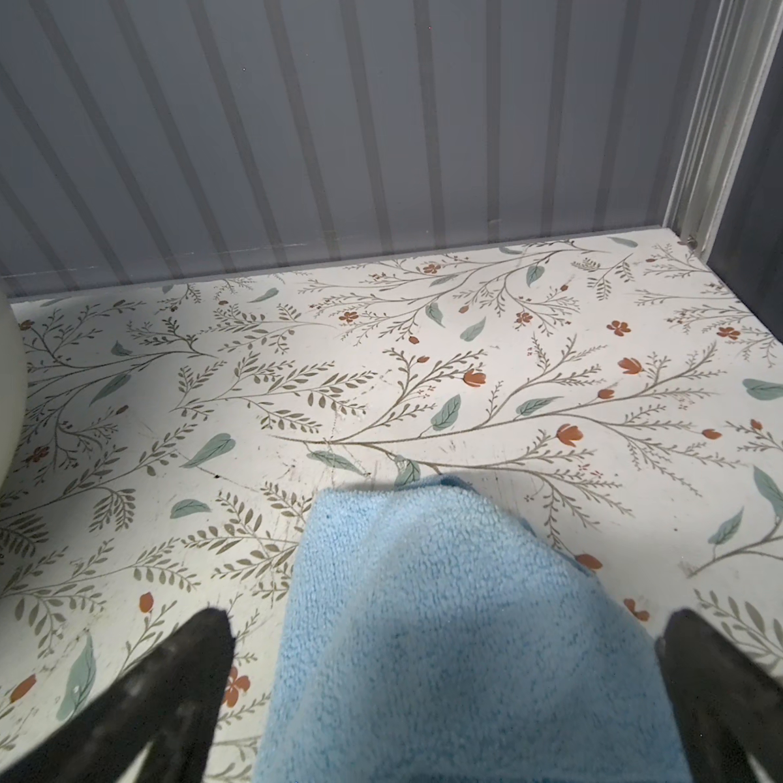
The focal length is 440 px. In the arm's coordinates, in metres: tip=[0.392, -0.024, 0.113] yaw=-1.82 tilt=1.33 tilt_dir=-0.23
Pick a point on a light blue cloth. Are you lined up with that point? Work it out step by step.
Light blue cloth: at (468, 664)
Where the gripper would land if lowered straight down: (462, 704)
Gap right in the image ~ 0.002 m
Gap up in the image ~ 0.010 m
Image right, in the arm's axes = (cos(yaw), sin(yaw)) = (cos(-1.82), sin(-1.82)) = (-0.247, -0.969)
Image up, in the arm's axes = (-sin(yaw), cos(yaw)) = (0.969, -0.247)
Move = gap right * image right + gap up * image up = 0.002 * (-0.247, -0.969) + 0.010 * (0.969, -0.247) = (0.009, -0.004) m
Target = tip + move = (0.392, -0.024) + (0.009, -0.004) = (0.401, -0.028) m
Distance to move = sqrt(0.009**2 + (-0.004)**2) = 0.010 m
Lined up (within 0.02 m)? 0.010 < 0.02, so yes
